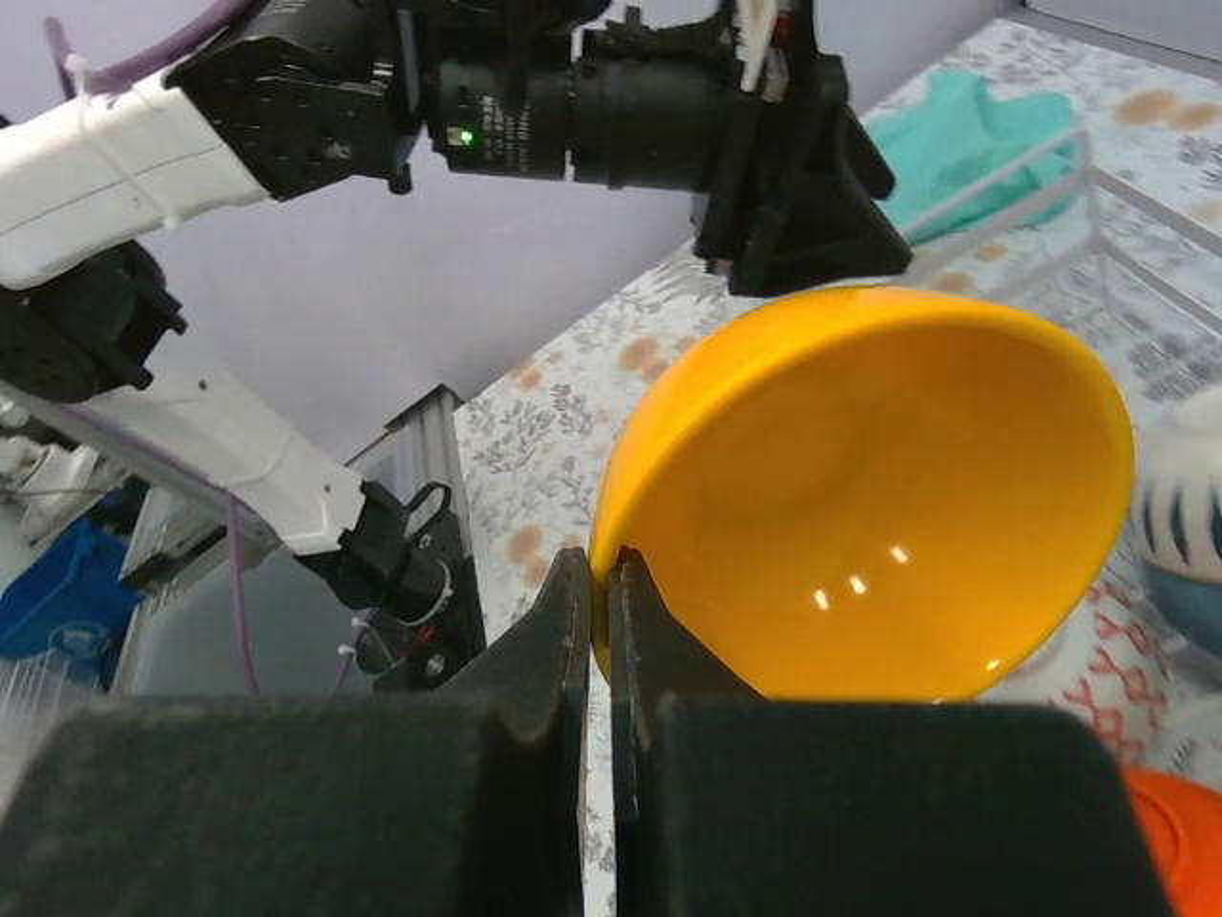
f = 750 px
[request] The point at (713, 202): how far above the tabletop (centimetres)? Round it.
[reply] 28 centimeters.
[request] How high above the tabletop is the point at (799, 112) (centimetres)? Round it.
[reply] 30 centimeters.
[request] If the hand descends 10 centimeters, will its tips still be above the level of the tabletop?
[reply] Yes.
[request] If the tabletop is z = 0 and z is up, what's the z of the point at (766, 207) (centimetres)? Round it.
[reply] 27 centimeters.
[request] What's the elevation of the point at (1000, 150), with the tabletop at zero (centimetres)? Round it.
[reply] 5 centimeters.
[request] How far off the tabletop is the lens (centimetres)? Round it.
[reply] 43 centimeters.
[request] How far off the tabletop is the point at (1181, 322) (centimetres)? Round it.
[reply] 0 centimeters.
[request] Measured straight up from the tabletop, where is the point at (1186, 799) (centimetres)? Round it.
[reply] 10 centimeters.
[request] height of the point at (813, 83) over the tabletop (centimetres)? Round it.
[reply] 31 centimeters.
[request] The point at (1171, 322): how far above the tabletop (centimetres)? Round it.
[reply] 0 centimeters.
